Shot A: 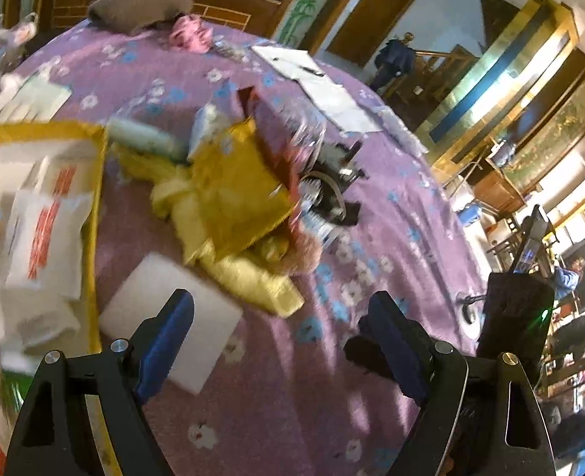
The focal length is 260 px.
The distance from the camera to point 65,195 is 14 cm.
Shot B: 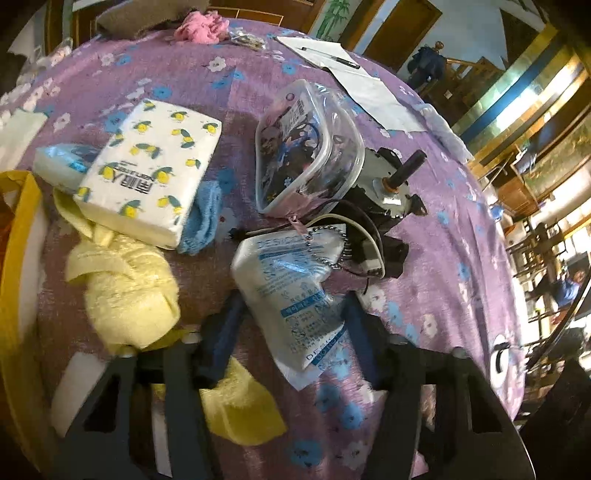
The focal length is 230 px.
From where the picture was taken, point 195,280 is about 12 cm away.
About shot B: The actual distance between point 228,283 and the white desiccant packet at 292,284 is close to 4 cm.
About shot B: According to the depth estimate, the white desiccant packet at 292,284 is 11 cm from the camera.
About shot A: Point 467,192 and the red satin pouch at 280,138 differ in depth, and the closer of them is the red satin pouch at 280,138.
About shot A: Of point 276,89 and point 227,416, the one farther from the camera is point 276,89.
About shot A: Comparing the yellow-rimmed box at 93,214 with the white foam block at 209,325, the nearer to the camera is the yellow-rimmed box.
